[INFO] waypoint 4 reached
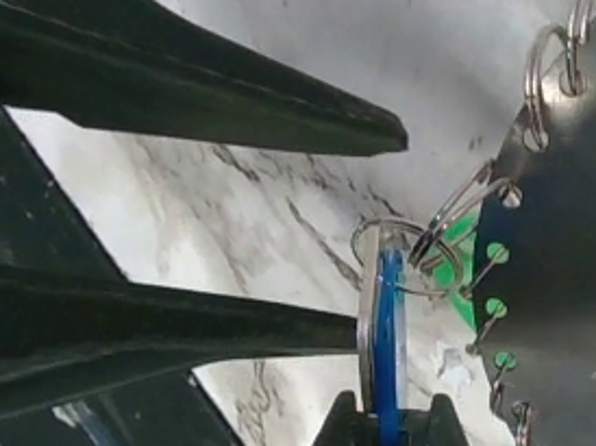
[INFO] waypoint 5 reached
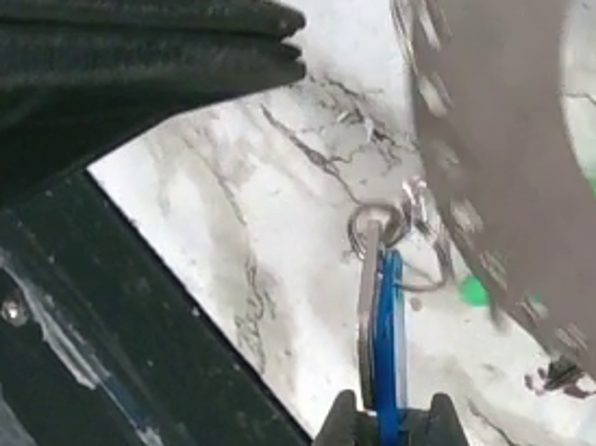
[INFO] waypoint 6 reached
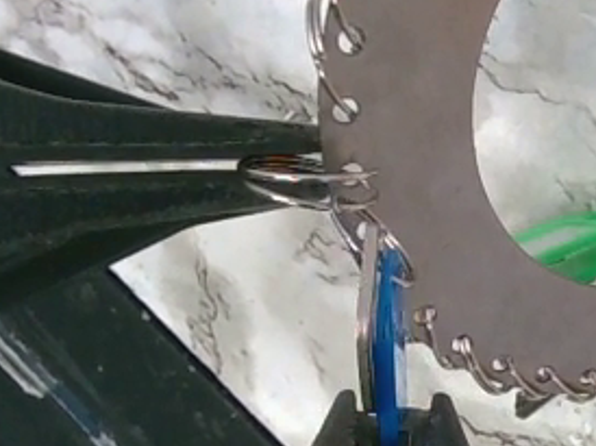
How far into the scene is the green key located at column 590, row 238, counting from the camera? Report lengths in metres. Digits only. 0.205
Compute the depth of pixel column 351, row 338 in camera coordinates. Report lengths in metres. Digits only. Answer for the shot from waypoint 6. 0.270
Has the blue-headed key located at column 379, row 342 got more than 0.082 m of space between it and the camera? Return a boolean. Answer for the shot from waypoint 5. true
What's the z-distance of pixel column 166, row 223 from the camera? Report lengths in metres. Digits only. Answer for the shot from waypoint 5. 0.315
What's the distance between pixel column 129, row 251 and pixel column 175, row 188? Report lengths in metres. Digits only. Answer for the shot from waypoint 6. 0.035
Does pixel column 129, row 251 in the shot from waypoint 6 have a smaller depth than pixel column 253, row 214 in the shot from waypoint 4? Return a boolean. true
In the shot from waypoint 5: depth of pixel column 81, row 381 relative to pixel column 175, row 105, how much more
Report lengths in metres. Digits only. 0.205
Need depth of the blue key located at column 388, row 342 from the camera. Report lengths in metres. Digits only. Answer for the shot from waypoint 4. 0.124
